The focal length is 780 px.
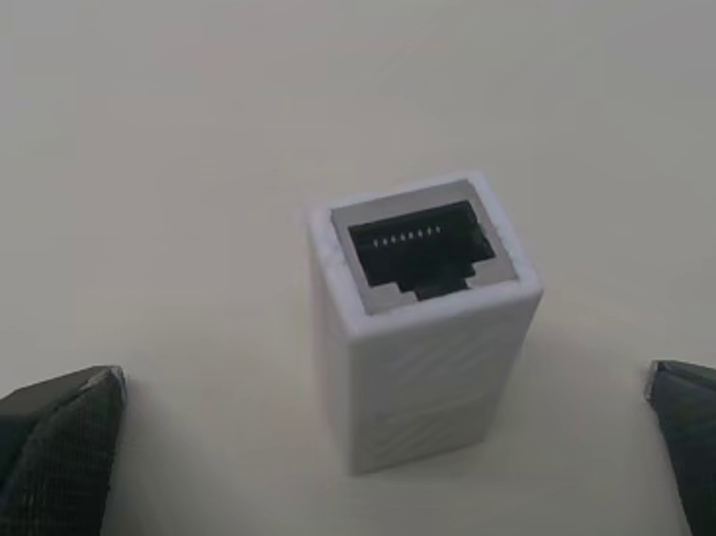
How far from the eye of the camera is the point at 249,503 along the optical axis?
98 millimetres

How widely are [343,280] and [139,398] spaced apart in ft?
0.14

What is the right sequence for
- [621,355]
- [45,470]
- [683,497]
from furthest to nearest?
[621,355] → [683,497] → [45,470]

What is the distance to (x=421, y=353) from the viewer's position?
84 millimetres

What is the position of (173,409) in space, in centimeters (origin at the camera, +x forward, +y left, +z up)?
(10.5, 2.6, -2.0)

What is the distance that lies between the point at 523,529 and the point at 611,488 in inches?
0.53

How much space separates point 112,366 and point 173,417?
0.038ft

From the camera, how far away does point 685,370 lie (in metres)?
0.09

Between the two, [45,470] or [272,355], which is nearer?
[45,470]

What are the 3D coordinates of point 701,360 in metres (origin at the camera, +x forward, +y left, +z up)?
(0.113, -0.050, -0.014)

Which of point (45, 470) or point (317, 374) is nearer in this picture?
point (45, 470)

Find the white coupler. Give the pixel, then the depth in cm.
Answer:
(427, 317), 7.9 cm

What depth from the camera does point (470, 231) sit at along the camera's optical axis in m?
0.09

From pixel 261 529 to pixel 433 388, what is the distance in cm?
2.9

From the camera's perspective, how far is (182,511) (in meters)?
0.10

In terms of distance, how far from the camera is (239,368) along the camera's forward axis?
0.359 feet

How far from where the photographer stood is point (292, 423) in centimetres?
10.5

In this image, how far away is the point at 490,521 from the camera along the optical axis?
3.88 inches
